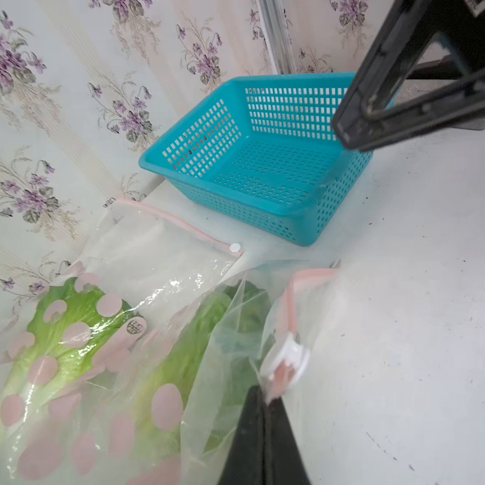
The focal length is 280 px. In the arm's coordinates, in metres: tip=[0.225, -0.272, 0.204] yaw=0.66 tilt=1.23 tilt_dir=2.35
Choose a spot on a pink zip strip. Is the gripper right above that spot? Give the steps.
Pink zip strip: pixel (208, 238)
Where the gripper would land: (341, 464)
Gap right in the image ≈ -0.144 m
Gap up in the image ≈ 0.256 m
Image right, in the arm's axes = (cos(yaw), sin(yaw)) = (cos(0.66), sin(0.66)) = (0.790, 0.613)
Image up, in the arm's axes = (-sin(yaw), cos(yaw)) = (-0.613, 0.790)
Move = gap right × image right + gap up × image up = -0.144 × (0.790, 0.613) + 0.256 × (-0.613, 0.790) = (-0.271, 0.114) m
New position = tip + move = (0.225, -0.272) + (-0.271, 0.114) = (-0.046, -0.158) m
Distance to move = √((-0.271)² + 0.114²) = 0.294 m
Lined up (within 0.02 m)? 0.294 ≥ 0.02, so no
